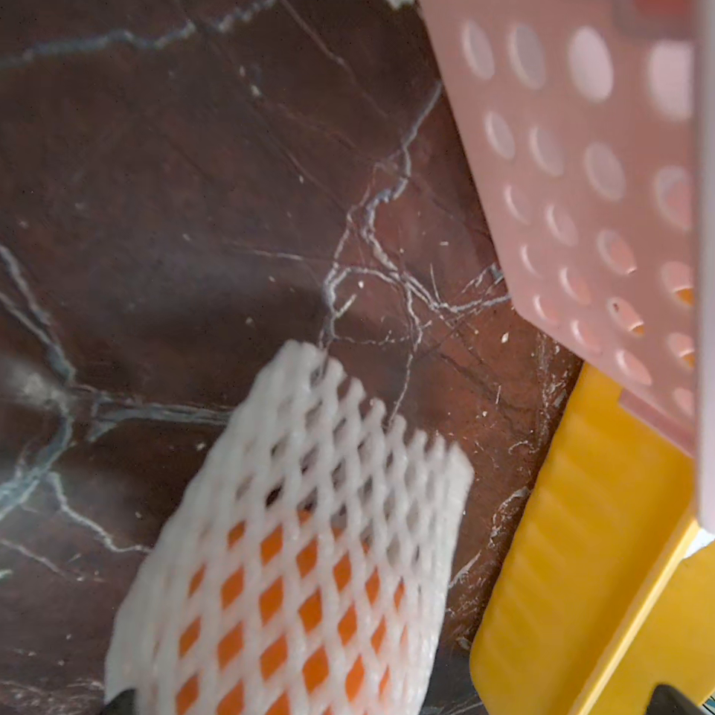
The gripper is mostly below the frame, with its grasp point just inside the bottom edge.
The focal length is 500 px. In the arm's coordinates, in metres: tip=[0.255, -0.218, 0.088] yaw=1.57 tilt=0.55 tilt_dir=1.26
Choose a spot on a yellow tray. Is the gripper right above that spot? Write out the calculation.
Yellow tray: at (608, 620)
Where the gripper would land: (375, 670)
Error right in the image ≈ 0.084 m
Error up in the image ≈ -0.048 m (measured in the arm's xy plane; from this camera angle, the point appears above the landing spot)
Image right, in the arm's axes = (cos(yaw), sin(yaw)) = (cos(1.57), sin(1.57)) = (0.001, 1.000)
Image up, in the arm's axes = (-sin(yaw), cos(yaw)) = (-1.000, 0.001)
Move = error right × image right + error up × image up = 0.084 × (0.001, 1.000) + (-0.048) × (-1.000, 0.001) = (0.048, 0.084) m
Target = tip + move = (0.255, -0.218) + (0.048, 0.084) = (0.303, -0.134) m
Distance to move = √(0.048² + 0.084²) = 0.097 m
Lined up (within 0.02 m)? 0.097 ≥ 0.02, so no
